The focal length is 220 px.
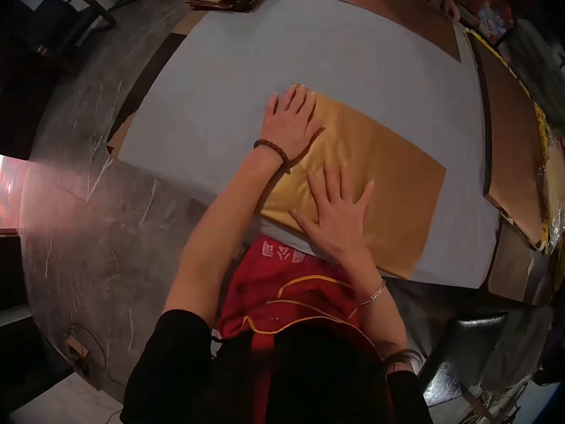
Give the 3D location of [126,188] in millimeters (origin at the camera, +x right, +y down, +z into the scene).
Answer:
(-771, -120, 871)

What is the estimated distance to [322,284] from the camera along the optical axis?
1.457 feet

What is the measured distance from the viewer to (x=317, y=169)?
352mm

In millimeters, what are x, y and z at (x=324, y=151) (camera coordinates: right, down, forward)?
(72, -103, 355)

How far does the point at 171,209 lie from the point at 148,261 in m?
0.287

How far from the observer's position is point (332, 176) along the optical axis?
1.149 ft

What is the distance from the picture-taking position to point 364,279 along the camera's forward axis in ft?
0.975

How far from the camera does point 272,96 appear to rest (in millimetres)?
348

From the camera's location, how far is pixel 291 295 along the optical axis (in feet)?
1.414

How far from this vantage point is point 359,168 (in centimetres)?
35.2

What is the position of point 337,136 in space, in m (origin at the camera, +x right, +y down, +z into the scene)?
(0.097, -0.133, 0.356)

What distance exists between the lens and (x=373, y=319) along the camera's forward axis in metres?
0.280

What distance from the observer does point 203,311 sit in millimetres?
223
